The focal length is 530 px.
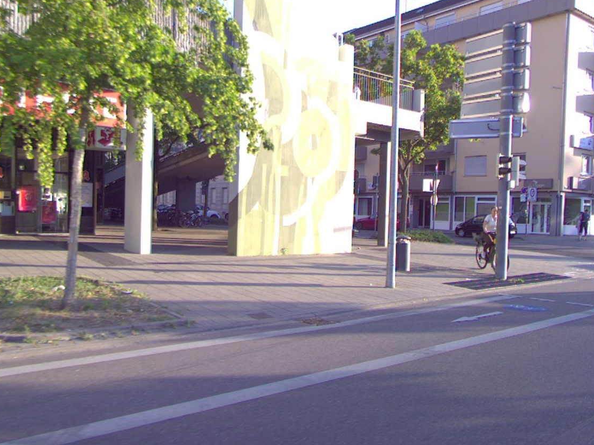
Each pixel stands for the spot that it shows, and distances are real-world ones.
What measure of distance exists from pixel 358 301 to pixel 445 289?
105 inches

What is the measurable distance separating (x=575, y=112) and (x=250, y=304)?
3391 cm

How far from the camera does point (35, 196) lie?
18.4m

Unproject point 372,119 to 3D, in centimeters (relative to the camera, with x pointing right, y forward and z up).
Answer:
(278, 2021, 374)

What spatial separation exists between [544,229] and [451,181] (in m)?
7.02

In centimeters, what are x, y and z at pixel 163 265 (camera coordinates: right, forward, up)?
(-319, 1234, -97)

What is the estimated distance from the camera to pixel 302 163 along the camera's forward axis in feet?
55.4

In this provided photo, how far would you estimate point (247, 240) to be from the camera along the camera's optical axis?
15642 millimetres

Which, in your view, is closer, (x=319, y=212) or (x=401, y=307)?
(x=401, y=307)

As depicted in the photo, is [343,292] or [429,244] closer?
[343,292]

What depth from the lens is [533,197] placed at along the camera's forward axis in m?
35.0

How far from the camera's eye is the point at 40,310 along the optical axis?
6951mm

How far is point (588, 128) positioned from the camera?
1457 inches

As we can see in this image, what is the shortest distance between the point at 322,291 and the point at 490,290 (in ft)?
12.4

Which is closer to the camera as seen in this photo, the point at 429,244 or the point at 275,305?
the point at 275,305

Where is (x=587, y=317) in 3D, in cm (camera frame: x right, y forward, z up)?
(447, 861, -142)

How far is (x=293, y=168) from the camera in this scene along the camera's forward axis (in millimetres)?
16675

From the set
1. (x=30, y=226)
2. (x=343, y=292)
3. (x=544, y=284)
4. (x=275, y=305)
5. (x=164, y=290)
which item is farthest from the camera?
(x=30, y=226)

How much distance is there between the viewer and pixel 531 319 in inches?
329

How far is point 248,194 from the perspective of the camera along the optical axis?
1560 centimetres

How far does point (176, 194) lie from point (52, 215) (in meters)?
13.0

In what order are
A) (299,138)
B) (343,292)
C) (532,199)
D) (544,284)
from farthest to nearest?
(532,199)
(299,138)
(544,284)
(343,292)

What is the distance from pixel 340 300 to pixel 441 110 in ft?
51.1
